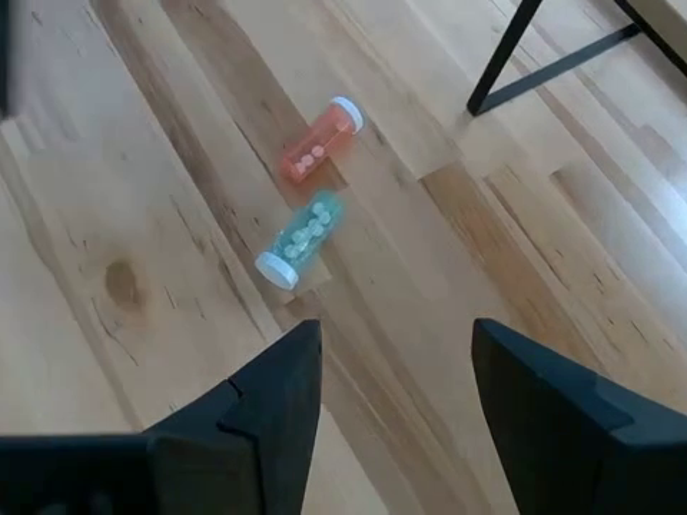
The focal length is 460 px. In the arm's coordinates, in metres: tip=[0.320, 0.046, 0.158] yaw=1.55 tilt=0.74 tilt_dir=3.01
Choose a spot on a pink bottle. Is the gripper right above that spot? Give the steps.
Pink bottle: pixel (318, 140)
Going straight down, the gripper lands at: (350, 397)
Offset right in the image ≈ -0.025 m
Offset up in the image ≈ 0.171 m
Image right, in the arm's axes = (cos(yaw), sin(yaw)) = (cos(1.55), sin(1.55)) = (0.021, 1.000)
Image up, in the arm's axes = (-sin(yaw), cos(yaw)) = (-1.000, 0.021)
Move = offset right × image right + offset up × image up = -0.025 × (0.021, 1.000) + 0.171 × (-1.000, 0.021) = (-0.172, -0.021) m
Target = tip + move = (0.320, 0.046) + (-0.172, -0.021) = (0.148, 0.025) m
Distance to move = √((-0.172)² + (-0.021)²) = 0.173 m
Lined up (within 0.02 m)? 0.173 ≥ 0.02, so no
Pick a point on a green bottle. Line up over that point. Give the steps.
Green bottle: pixel (299, 239)
Going straight down, the gripper lands at: (350, 397)
Offset right in the image ≈ -0.033 m
Offset up in the image ≈ 0.090 m
Image right, in the arm's axes = (cos(yaw), sin(yaw)) = (cos(1.55), sin(1.55)) = (0.021, 1.000)
Image up, in the arm's axes = (-sin(yaw), cos(yaw)) = (-1.000, 0.021)
Move = offset right × image right + offset up × image up = -0.033 × (0.021, 1.000) + 0.090 × (-1.000, 0.021) = (-0.091, -0.031) m
Target = tip + move = (0.320, 0.046) + (-0.091, -0.031) = (0.229, 0.015) m
Distance to move = √((-0.091)² + (-0.031)²) = 0.096 m
Lined up before moving (within 0.02 m)? 0.096 ≥ 0.02, so no
